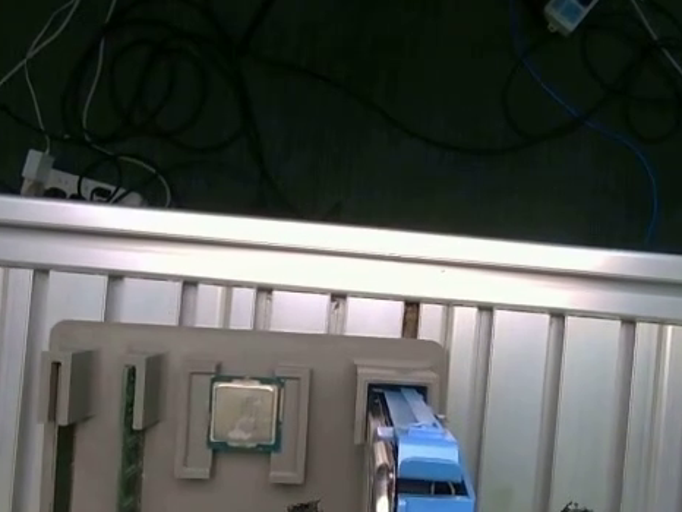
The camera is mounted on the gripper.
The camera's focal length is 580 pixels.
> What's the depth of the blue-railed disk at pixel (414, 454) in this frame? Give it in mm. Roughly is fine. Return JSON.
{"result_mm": 147}
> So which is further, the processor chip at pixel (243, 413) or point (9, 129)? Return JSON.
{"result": "point (9, 129)"}
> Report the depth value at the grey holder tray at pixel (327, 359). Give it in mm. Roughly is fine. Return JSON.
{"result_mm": 300}
